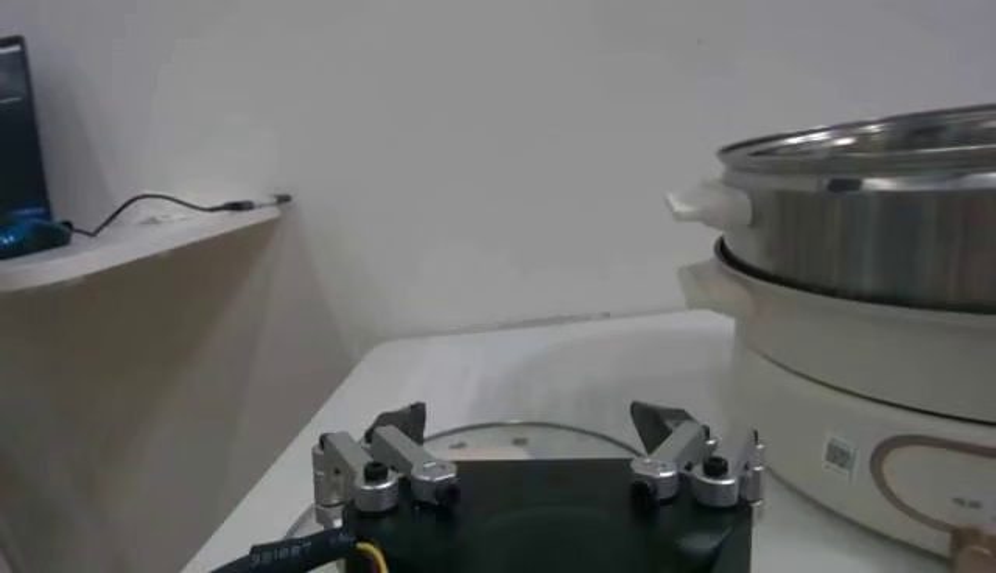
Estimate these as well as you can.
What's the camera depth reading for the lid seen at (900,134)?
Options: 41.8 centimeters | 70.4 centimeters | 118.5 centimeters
41.8 centimeters
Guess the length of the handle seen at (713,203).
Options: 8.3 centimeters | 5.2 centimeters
5.2 centimeters
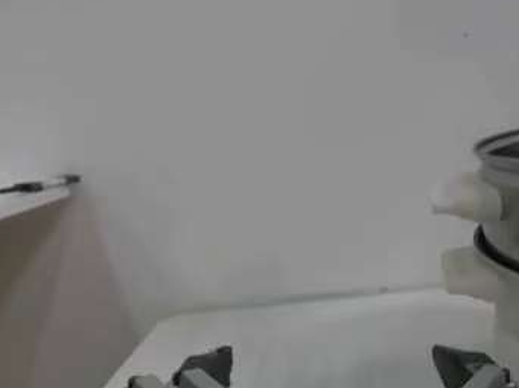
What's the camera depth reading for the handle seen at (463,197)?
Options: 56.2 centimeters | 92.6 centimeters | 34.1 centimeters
34.1 centimeters
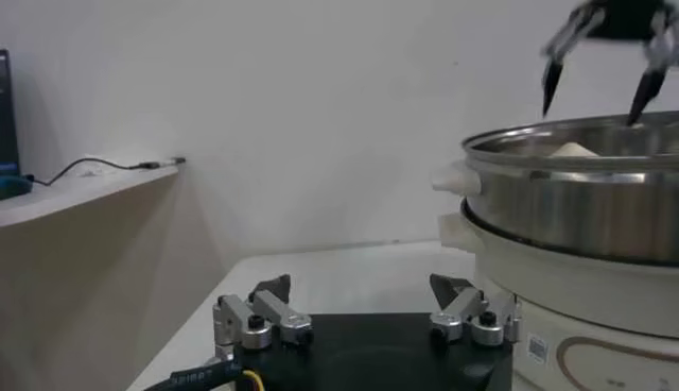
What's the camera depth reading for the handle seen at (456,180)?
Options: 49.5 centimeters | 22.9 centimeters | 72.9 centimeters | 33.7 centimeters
33.7 centimeters
